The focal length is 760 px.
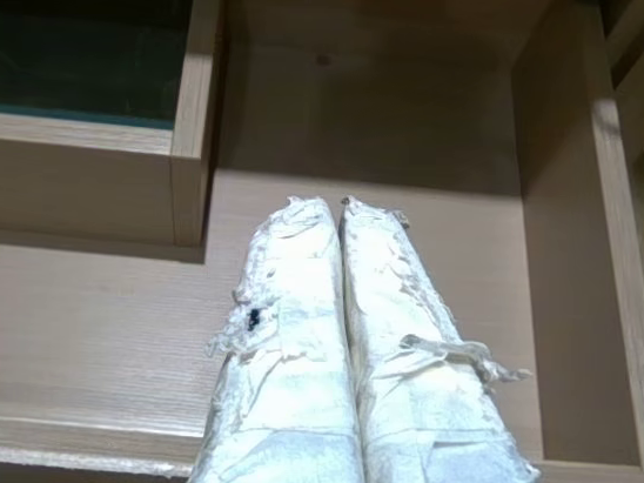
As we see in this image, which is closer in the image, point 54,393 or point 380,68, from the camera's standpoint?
point 54,393

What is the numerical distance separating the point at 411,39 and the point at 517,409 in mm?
299

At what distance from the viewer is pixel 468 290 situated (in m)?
0.549

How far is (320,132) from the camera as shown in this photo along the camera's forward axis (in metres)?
0.592

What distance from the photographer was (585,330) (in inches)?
18.51

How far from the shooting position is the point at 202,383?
49.2cm

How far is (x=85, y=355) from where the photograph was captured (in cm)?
48.5

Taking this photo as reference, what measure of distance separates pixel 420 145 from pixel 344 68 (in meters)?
0.090

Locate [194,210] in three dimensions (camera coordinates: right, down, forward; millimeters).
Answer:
(-83, -20, 488)

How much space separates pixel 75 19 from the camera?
2.038ft

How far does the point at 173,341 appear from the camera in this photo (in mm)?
500

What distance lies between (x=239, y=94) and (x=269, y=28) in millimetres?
60

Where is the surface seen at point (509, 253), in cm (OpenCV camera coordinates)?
(13.7, 0.9, 56.8)

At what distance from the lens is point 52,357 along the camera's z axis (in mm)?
481

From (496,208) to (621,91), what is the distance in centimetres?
11.9

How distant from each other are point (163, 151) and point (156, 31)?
0.233 metres

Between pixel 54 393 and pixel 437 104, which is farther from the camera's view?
pixel 437 104

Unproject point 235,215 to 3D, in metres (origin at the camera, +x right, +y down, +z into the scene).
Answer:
(-0.063, -0.018, 0.549)

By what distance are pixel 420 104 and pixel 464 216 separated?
0.105 metres

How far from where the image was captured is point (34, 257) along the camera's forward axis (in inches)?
20.06
